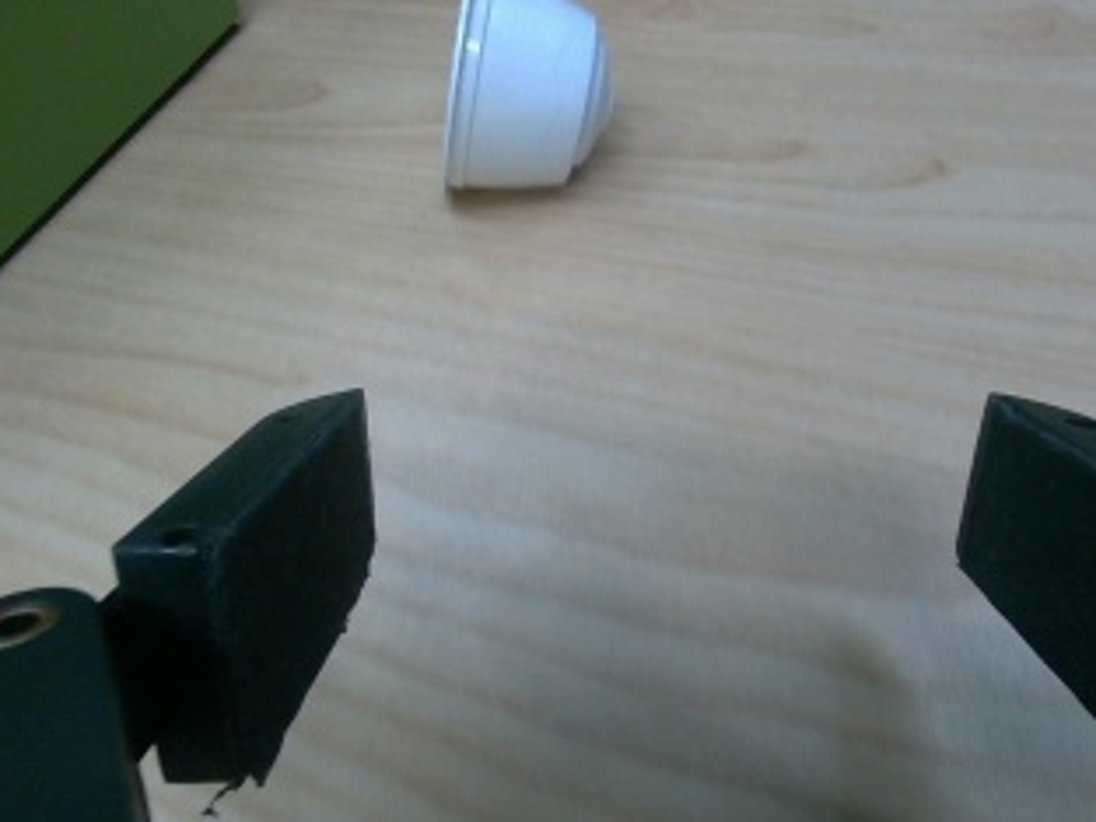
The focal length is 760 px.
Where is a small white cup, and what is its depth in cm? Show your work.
Location: (533, 78)
Edge pixels: (453, 85), (607, 85)
Span in the image = 607 − 453 = 154 px
Real span ≈ 3.3 cm
Distance = focal length × real span ÷ span in the image = 760 × 3.3 ÷ 154 = 16.3 cm
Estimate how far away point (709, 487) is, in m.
0.134
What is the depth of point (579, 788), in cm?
10.8
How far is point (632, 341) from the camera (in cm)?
15.5
